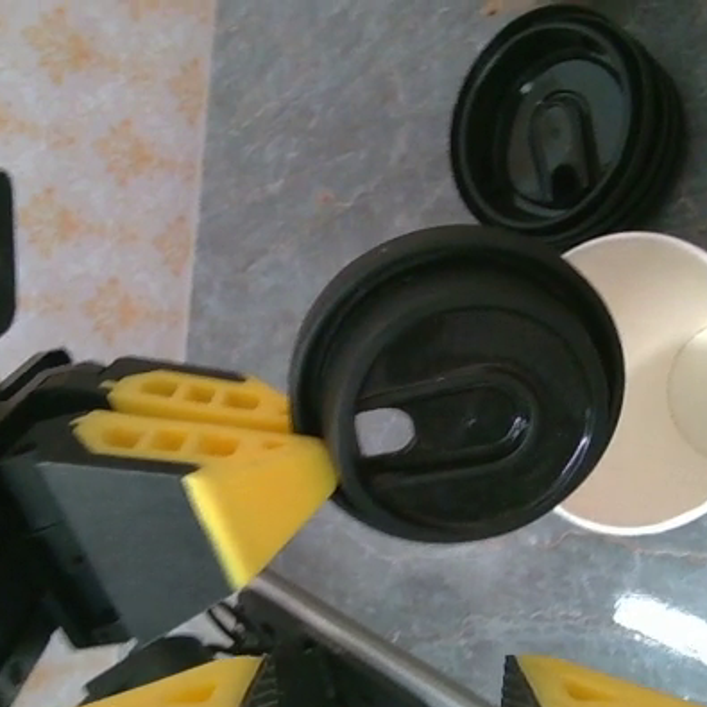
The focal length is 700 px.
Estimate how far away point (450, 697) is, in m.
0.400
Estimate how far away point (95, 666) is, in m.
0.708
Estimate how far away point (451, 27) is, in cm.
39.1
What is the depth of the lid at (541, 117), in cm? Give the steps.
Actual size ≈ 9.7 cm
Edge pixels: (460, 90), (679, 163)
Size in the image = √((679 − 460)² + (163 − 90)²) = 231 px
Distance = focal length × actual size ÷ size in the image = 700 × 9.7 ÷ 231 = 29.4 cm
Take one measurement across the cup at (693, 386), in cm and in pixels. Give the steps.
Actual size ≈ 7.4 cm
Edge pixels: (690, 522), (698, 248)
Size in the image = √((698 − 690)² + (522 − 248)²) = 274 px
